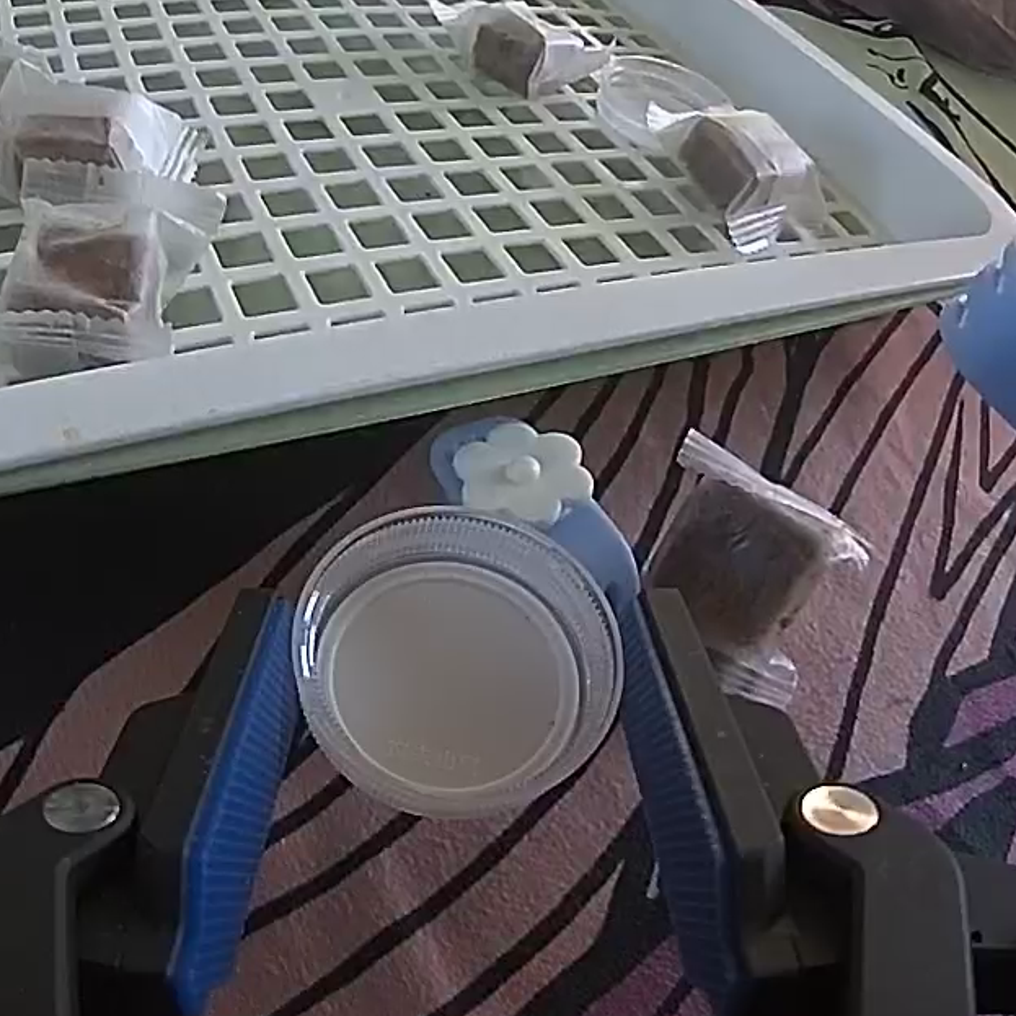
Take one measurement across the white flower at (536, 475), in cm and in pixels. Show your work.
Actual size ≈ 2.3 cm
Edge pixels: (454, 457), (593, 488)
Size in the image = sqrt((593 - 454)^2 + (488 - 457)^2) = 142 px
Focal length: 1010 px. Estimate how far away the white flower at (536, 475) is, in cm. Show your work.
Distance from the camera = focal length * actual size / size in the image = 1010 * 2.3 / 142 = 16.4 cm
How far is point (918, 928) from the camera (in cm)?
6.1
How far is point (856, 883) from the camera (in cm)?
6.8
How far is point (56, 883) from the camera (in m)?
0.068
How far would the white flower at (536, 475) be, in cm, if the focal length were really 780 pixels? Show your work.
Distance from the camera = focal length * actual size / size in the image = 780 * 2.3 / 142 = 12.6 cm
